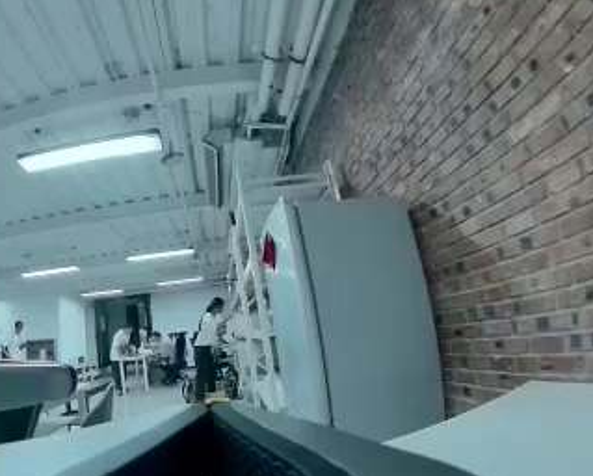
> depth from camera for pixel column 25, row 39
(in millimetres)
1114 mm
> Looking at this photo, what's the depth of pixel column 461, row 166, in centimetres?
102.1 cm
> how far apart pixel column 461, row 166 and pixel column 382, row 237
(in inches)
15.7 in
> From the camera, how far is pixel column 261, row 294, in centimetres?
148.7 cm
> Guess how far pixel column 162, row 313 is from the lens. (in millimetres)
3628 mm
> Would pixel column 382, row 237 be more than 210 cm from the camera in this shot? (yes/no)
No
